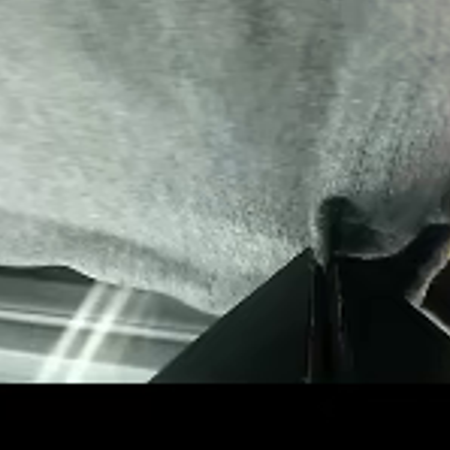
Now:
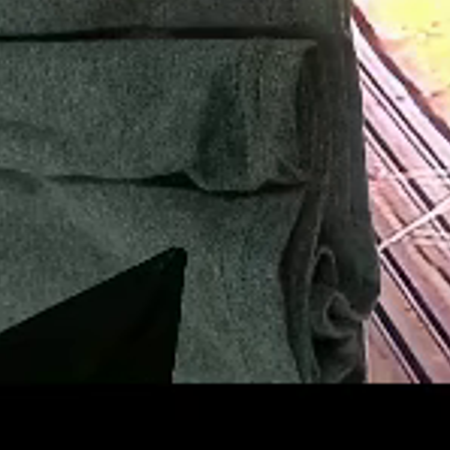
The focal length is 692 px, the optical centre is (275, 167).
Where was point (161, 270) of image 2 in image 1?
on the gripper
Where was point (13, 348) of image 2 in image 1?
on the gripper
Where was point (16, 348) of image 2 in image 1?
on the gripper
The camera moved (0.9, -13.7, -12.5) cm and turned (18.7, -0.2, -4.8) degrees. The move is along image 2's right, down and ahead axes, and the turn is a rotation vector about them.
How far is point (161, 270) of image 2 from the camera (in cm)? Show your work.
Same point in image 1: it moves with the camera, so can't triangulate
Depth by eye ~ 15.0 cm
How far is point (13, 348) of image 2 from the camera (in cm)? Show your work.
Same point in image 1: it moves with the camera, so can't triangulate
Depth by eye ~ 11.0 cm
